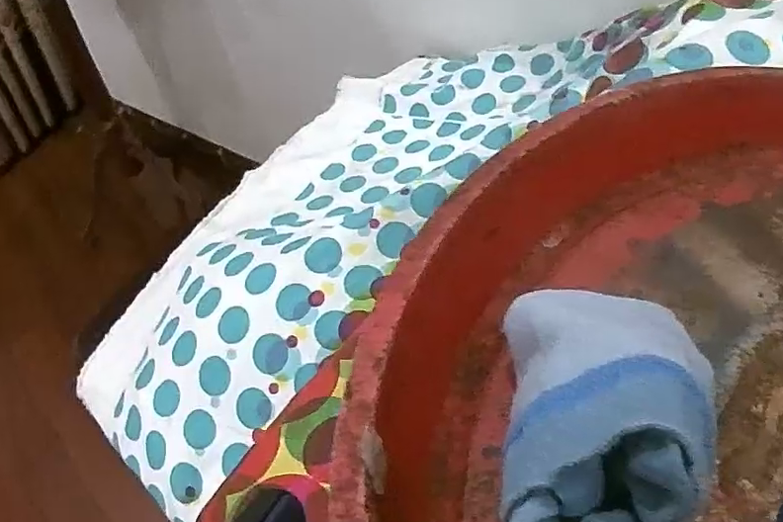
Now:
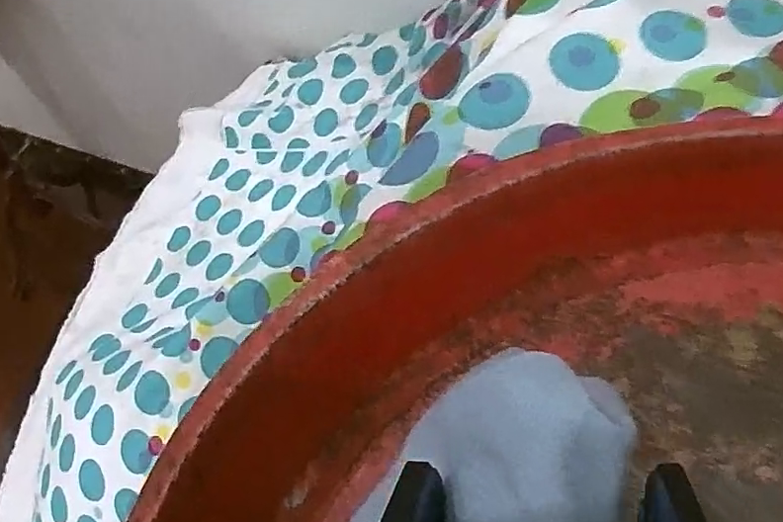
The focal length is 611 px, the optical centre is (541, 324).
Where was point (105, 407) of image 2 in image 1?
[266, 265]
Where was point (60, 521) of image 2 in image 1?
[181, 362]
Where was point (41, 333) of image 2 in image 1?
[105, 277]
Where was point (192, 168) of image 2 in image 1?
[348, 122]
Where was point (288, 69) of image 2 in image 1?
[442, 64]
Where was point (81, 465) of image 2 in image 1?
[225, 311]
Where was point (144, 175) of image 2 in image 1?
[244, 156]
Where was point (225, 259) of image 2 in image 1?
[381, 190]
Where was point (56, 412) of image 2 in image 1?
[196, 275]
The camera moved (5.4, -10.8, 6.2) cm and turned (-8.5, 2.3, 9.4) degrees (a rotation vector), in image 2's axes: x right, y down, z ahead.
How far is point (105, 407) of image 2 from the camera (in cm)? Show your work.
Match in image 1: (266, 265)
Lens distortion: too large to triangulate
Estimated depth ≈ 28.6 cm
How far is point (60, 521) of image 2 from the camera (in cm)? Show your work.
Match in image 1: (181, 362)
Lens distortion: too large to triangulate
Estimated depth ≈ 27.4 cm
